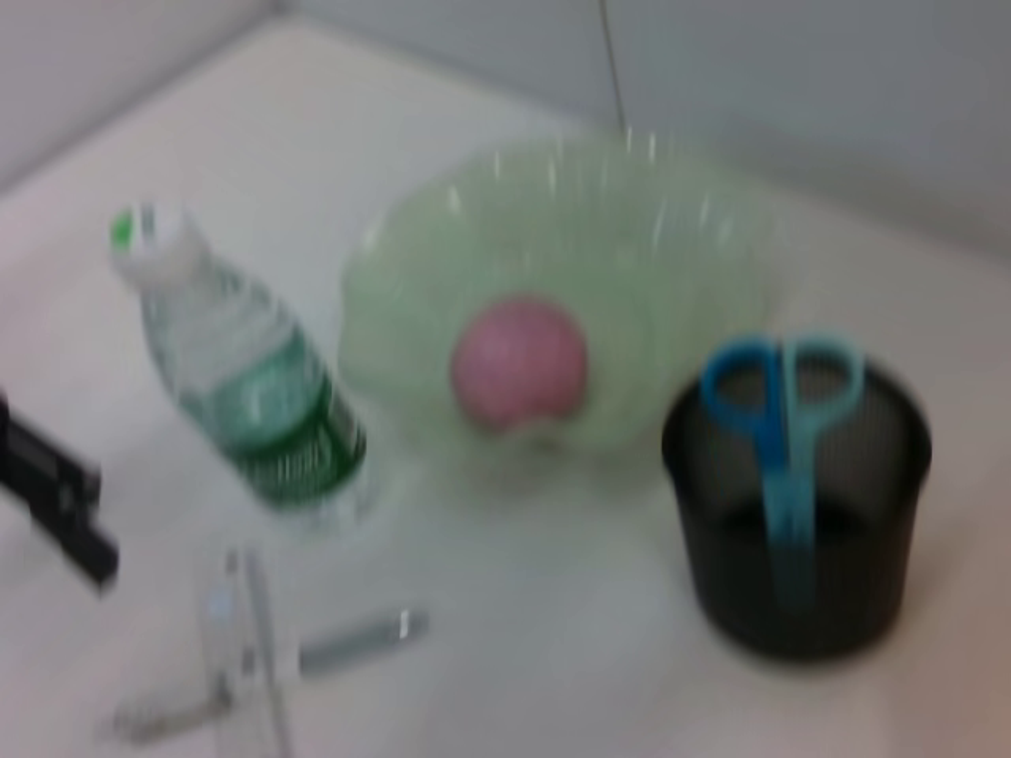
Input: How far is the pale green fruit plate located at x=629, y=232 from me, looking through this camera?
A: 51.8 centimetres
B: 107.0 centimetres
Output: A
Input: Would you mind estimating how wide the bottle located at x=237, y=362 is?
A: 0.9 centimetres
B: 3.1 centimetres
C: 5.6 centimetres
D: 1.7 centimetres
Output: C
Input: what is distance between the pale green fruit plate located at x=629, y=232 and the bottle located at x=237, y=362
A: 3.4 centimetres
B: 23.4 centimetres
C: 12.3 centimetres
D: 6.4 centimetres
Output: B
